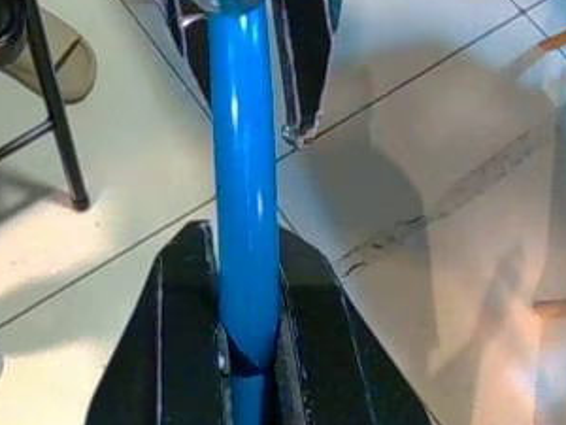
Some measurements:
* **the point at [204, 371] camera depth (centimeters):** 7.5
* **Distance (the point at [29, 340], the point at [10, 367]) (centimeters):** 3.6
* **the point at [89, 74] depth (from camera) (centimeters):** 102.1
* **the point at [10, 367] compared to the point at [166, 252], nearer:** point at [166, 252]
* **camera-to-point at [29, 340] distance (centimeters):** 86.6
* **viewer distance to the point at [551, 136] (centimeters):** 116.3
* **line length the point at [204, 371] to the point at [521, 397] (centimeters):** 97.3
